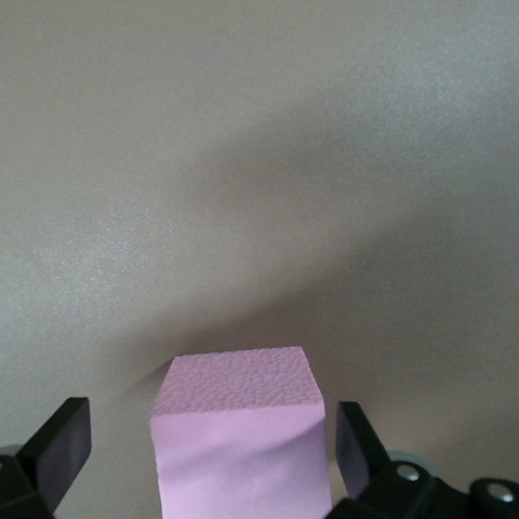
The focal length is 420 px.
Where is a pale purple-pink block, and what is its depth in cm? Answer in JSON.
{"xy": [238, 427], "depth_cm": 13.4}
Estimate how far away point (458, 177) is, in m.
0.188
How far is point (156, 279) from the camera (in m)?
0.191
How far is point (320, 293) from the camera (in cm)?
19.3
